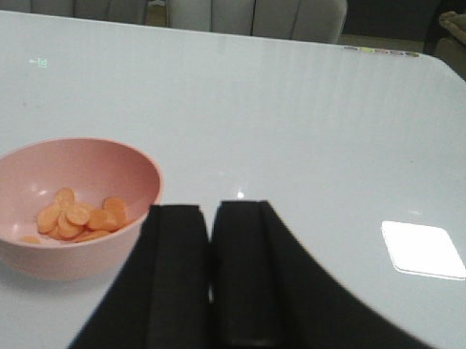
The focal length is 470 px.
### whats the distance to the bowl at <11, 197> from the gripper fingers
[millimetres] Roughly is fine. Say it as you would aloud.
Two hundred eighty-three millimetres

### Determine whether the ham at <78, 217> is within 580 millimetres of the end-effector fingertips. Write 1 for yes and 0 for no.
1

